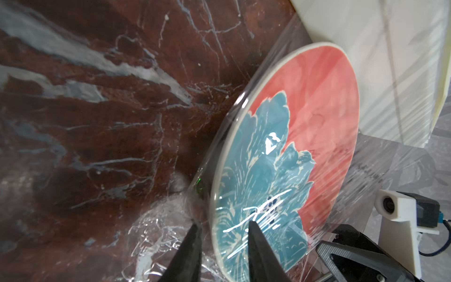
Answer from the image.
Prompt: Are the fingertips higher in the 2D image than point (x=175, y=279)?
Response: Yes.

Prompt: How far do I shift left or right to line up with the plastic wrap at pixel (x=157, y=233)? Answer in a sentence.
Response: The left-right offset of the plastic wrap at pixel (x=157, y=233) with respect to the end effector is 1.9 in left.

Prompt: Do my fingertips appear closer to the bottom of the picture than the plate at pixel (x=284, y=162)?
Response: Yes.

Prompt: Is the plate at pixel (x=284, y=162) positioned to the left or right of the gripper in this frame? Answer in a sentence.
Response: For alignment with the plate at pixel (x=284, y=162), the direction of travel is right.

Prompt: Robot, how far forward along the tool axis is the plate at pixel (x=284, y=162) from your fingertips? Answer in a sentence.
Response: Along where the gripper points, the separation between its tips and the plate at pixel (x=284, y=162) is 2.3 in.

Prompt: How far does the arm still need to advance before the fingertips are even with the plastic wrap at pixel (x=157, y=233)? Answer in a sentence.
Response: Depth-wise, along the approach, the plastic wrap at pixel (x=157, y=233) lies in front of the fingers by 0.4 in.

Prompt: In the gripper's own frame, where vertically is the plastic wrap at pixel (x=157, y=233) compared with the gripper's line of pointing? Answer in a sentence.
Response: According to the wrist camera, the plastic wrap at pixel (x=157, y=233) sits relative to the claw's center line at 0.7 in down.

